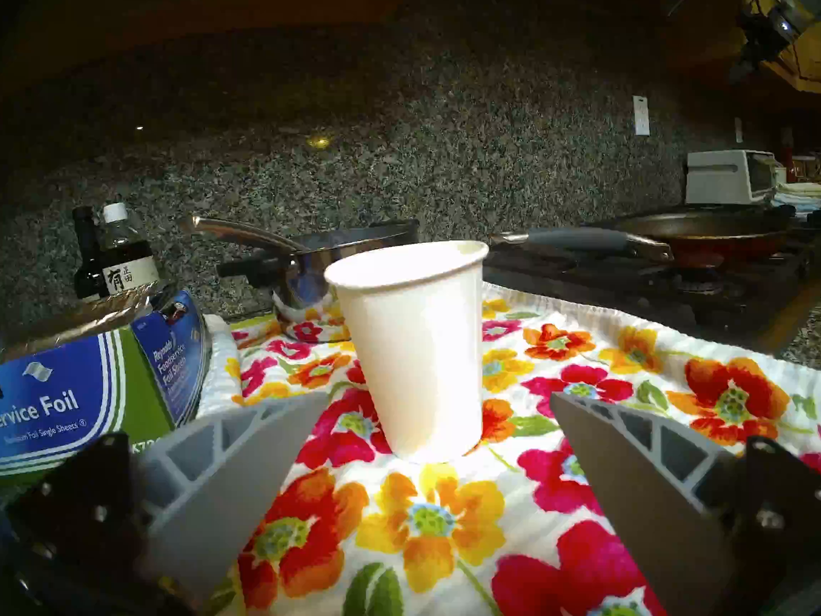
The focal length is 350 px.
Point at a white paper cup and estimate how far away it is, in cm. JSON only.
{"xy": [410, 300], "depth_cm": 14.3}
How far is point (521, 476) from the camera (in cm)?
16.6
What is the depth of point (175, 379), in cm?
23.6
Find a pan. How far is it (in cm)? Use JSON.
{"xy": [756, 224], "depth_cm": 38.3}
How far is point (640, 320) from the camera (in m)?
0.265
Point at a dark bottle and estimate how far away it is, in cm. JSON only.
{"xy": [127, 261], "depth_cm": 37.8}
